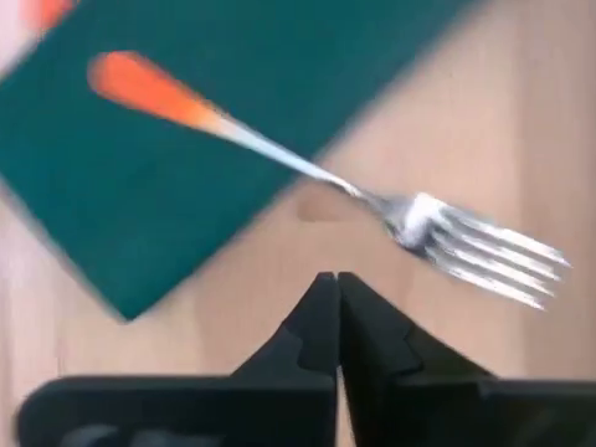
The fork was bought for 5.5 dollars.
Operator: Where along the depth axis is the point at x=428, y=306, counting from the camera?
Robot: 154 millimeters
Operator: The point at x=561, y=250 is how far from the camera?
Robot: 149 millimeters
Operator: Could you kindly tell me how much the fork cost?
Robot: The fork cost 5.5 dollars.
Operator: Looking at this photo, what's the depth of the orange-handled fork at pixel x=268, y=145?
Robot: 158 millimeters
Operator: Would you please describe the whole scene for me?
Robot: A metal fork lies on a light wooden surface, with its handle resting across a dark green cloth or mat. Part of a black gripper is visible at the bottom, and a blurry orange object peeks in at the top left corner. The image is somewhat blurred.
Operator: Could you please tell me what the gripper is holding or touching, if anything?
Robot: The gripper does not appear to be holding or touching anything.
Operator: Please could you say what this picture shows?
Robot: The picture shows a fork lying partly on a dark green cloth or mat on a wooden surface, seen from above with a black gripper in view.
